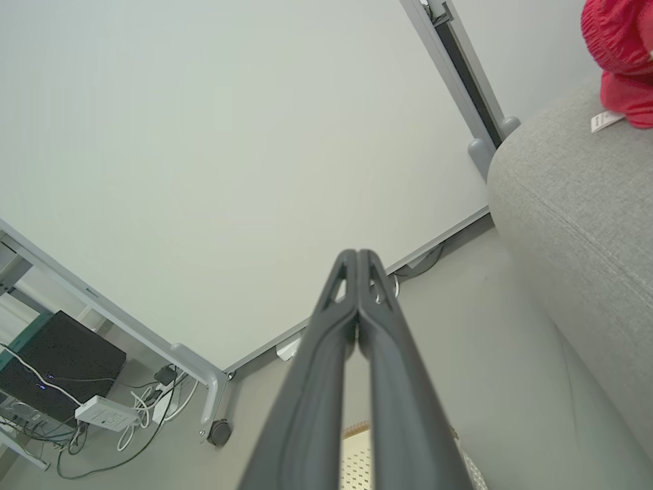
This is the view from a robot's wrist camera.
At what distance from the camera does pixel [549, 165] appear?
around 31.6 centimeters
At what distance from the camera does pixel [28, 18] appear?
around 60.1 centimeters
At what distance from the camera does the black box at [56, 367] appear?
around 177.2 centimeters
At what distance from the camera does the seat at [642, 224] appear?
around 20.4 centimeters
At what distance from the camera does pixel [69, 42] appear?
around 62.0 centimeters
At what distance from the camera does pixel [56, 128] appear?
around 69.9 centimeters
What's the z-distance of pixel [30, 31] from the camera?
around 61.1 centimeters
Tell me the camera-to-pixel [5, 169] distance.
around 74.3 centimeters
